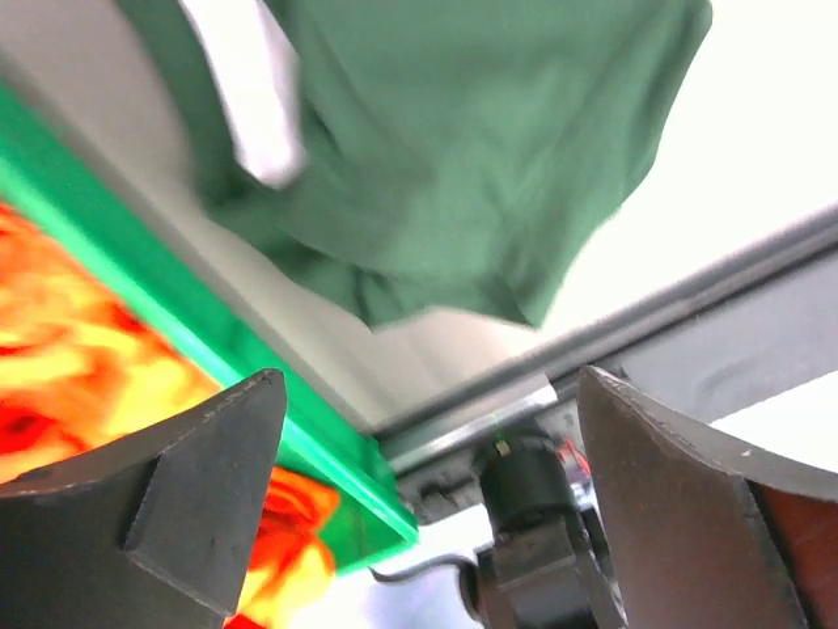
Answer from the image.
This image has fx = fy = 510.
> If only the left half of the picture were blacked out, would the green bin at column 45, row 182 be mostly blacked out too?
yes
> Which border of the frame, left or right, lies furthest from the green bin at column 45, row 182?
right
